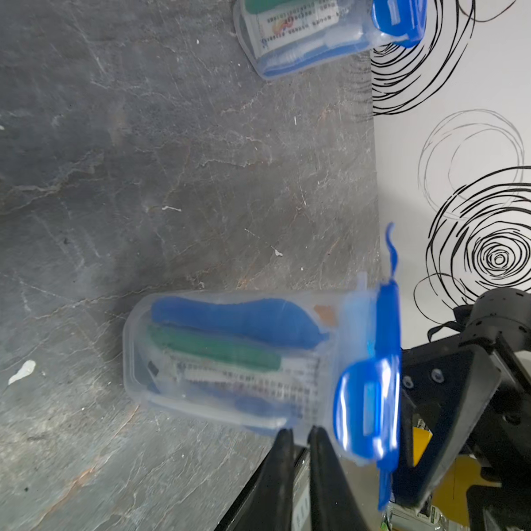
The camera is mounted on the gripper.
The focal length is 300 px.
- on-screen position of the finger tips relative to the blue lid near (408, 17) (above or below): below
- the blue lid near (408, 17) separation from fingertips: 254 mm
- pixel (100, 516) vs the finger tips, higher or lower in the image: lower
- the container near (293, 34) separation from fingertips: 275 mm
